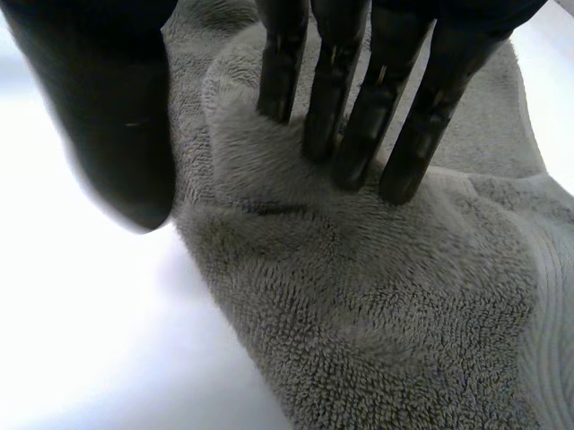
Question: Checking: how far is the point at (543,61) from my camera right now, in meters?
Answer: 0.441 meters

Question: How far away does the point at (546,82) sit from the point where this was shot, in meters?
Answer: 0.413 meters

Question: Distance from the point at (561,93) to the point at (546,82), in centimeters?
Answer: 2.1 centimeters

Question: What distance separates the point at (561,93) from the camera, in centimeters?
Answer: 40.8 centimeters

